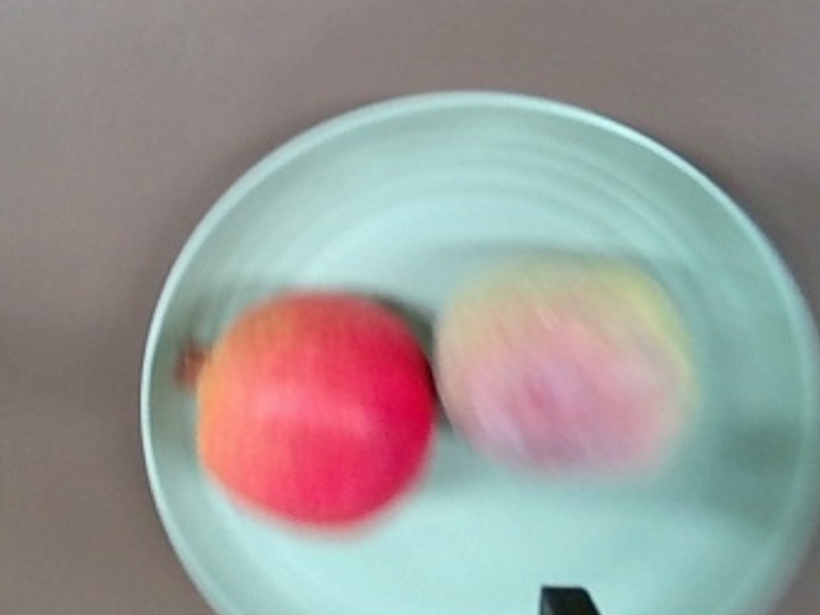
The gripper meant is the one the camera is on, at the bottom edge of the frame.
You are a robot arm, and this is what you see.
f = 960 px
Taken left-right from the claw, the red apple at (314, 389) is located 0.8 cm to the right.
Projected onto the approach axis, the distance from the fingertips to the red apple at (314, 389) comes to 12.2 cm.
